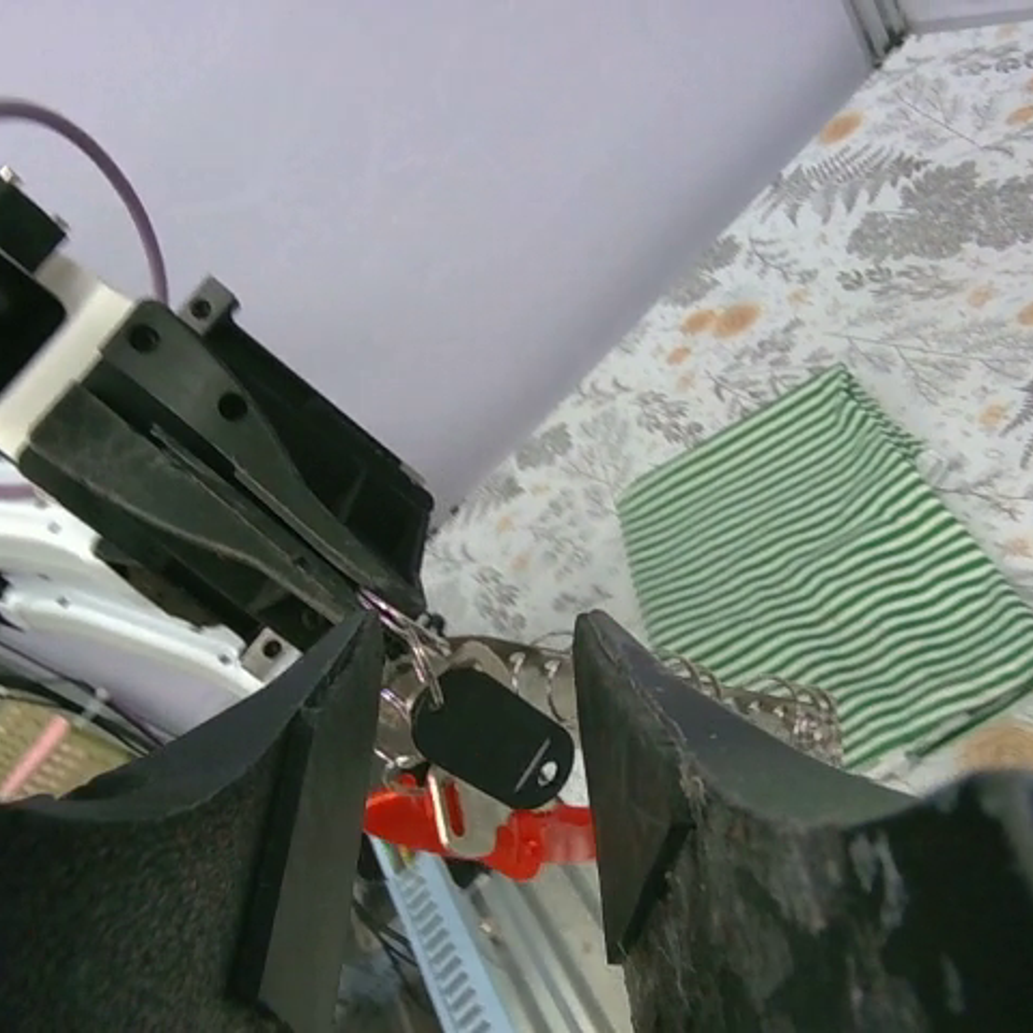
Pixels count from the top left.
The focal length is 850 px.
Which is the more compact object in reality, the dark key near (487, 737) or the green-striped cloth near (799, 554)?
[a] the dark key
[b] the green-striped cloth
[a] the dark key
The dark key near (487, 737) stays put; if you carried the green-striped cloth near (799, 554) there, would you move it right or left across the image?
[a] right
[b] left
[b] left
To reach the green-striped cloth near (799, 554), which vertical direction in the picture must the dark key near (487, 737) travel?
[a] down
[b] up
[b] up
If the dark key near (487, 737) stays put, does the green-striped cloth near (799, 554) need a nudge closer to the camera or farther from the camera to meet it?
[a] farther
[b] closer
[b] closer
